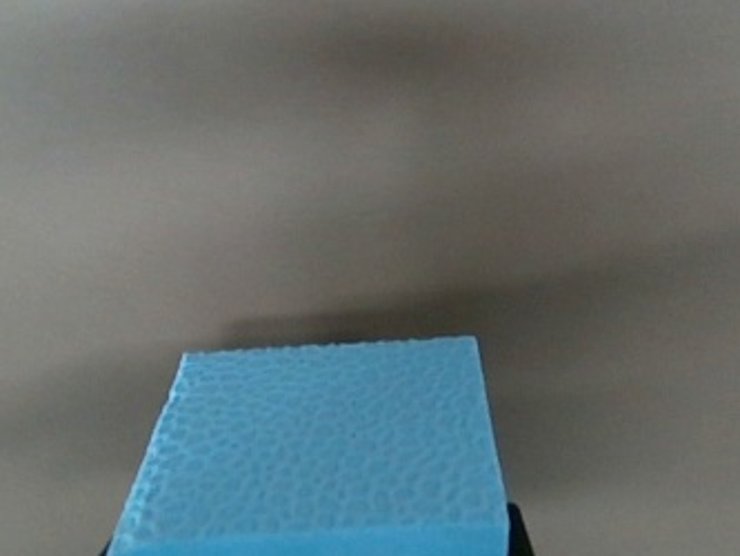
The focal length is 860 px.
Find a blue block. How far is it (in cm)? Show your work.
Pixel: (312, 539)
Opposite edges: (114, 539), (505, 539)
Span in pixels = 505 - 114 = 391 px
Actual span ≈ 5.6 cm
Distance = focal length * actual span / span in pixels = 860 * 5.6 / 391 = 12.3 cm
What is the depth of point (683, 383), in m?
0.21
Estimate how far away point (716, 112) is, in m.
0.19
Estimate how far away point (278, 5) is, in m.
0.18
